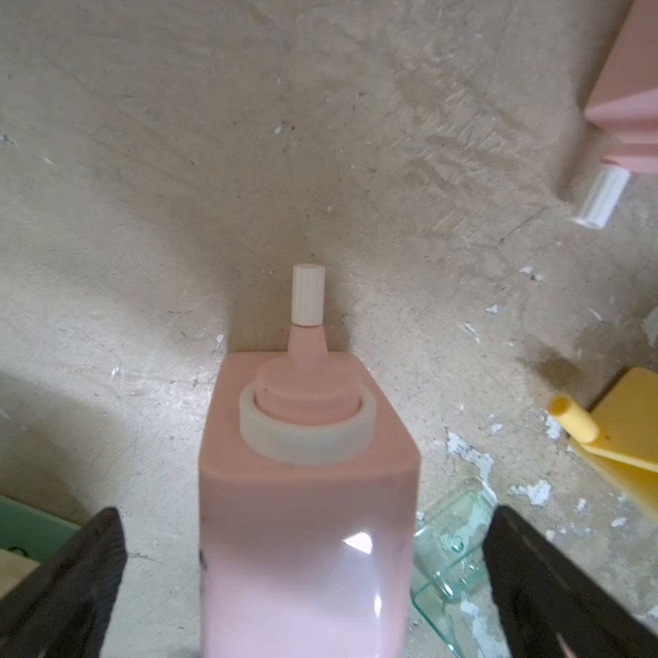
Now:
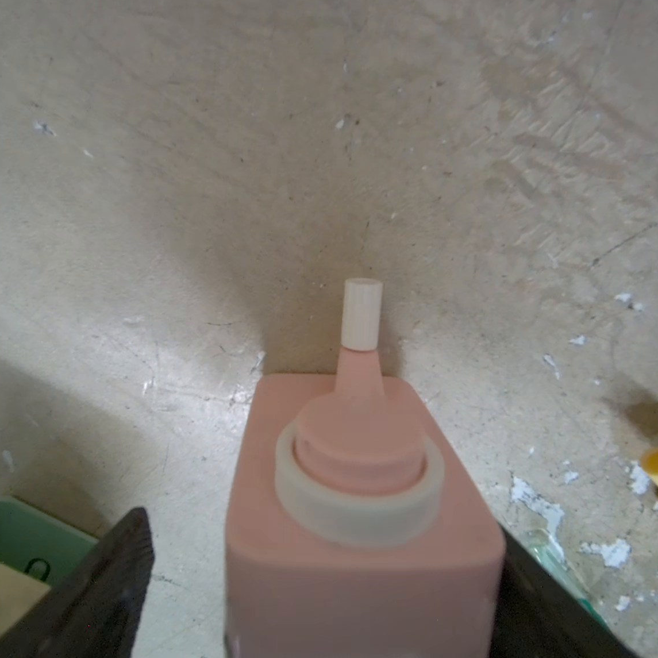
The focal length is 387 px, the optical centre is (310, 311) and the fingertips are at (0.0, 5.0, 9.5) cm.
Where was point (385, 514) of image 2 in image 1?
[329, 438]
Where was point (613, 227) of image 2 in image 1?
[513, 211]
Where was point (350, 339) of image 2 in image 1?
[299, 317]
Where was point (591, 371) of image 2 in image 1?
[505, 335]
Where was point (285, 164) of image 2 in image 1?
[232, 166]
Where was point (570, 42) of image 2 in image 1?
[467, 58]
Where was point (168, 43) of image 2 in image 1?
[119, 61]
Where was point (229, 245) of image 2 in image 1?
[185, 239]
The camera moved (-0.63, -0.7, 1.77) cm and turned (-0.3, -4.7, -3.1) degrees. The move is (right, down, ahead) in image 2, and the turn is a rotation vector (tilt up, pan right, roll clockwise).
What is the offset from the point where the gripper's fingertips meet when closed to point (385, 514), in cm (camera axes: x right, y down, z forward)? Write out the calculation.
Same point in image 1: (329, 438)
Lens distortion: small
Without the rotation = (329, 438) rotated by (0.3, 4.7, 3.1) degrees = (354, 438)
Shift in y = 438 - 514 = -76 px
Pixels from centre = 438 - 311 = 127 px
Depth = (focal length * move down - pixels from centre * move ahead) / shift = (387 * (-0.7) - 127 * 1.77) / (-76) = (-270.9 - 224.79) / (-76) = -495.69 / (-76) = 6.5 cm
Right of the camera ≈ 1.3 cm
Down from the camera ≈ 3.2 cm
Offset = (right, down, depth) - fingertips = (1.3, 3.2, 6.5) - (0.0, 5.0, 9.5) = (1.3, -1.8, -3.0) cm
Would the fingertips close on that exact spot? no
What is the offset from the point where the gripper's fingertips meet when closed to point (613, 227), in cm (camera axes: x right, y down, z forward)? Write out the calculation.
Same point in image 1: (513, 211)
Lens distortion: small
Without the rotation = (513, 211) rotated by (0.3, 4.7, 3.1) degrees = (561, 216)
Shift in x = 561 - 613 = -52 px
Pixels from centre = 561 - 310 = 251 px
Depth = (focal length * move right - pixels from centre * move ahead) / shift = (387 * (-0.63) - 251 * 1.77) / (-52) = (-243.81 - 444.27) / (-52) = -688.08 / (-52) = 13.2 cm
Right of the camera ≈ 10.4 cm
Down from the camera ≈ -2.7 cm
Offset = (right, down, depth) - fingertips = (10.4, -2.7, 13.2) - (0.0, 5.0, 9.5) = (10.4, -7.7, 3.7) cm
Would the fingertips close on that exact spot? no
